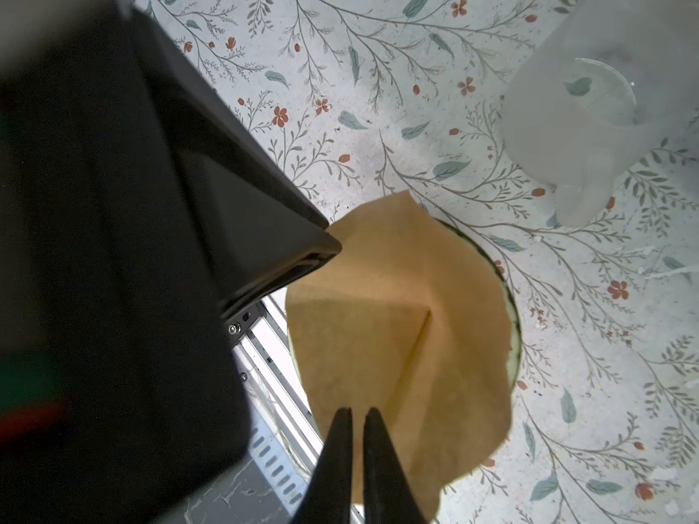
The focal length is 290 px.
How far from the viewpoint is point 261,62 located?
303 mm

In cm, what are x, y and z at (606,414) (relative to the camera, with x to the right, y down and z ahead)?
(20.0, 11.1, 22.3)

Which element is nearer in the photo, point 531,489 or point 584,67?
point 584,67

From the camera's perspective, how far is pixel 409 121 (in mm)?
260

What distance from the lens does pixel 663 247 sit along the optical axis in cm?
20.7

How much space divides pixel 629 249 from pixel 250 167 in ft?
0.905

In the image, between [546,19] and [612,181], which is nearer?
[612,181]

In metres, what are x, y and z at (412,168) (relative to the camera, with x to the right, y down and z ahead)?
(0.057, -0.079, 0.261)

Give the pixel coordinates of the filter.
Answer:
(384, 317)

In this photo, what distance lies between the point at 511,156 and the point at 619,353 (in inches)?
6.50

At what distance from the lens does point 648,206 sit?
0.209 m

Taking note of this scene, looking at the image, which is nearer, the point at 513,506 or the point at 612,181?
the point at 612,181

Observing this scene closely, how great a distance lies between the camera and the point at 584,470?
230 millimetres

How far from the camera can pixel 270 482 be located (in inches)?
12.60

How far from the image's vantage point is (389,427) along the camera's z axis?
113 millimetres

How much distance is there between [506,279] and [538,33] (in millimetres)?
186

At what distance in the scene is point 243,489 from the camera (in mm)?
331

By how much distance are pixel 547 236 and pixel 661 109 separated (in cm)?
11.2
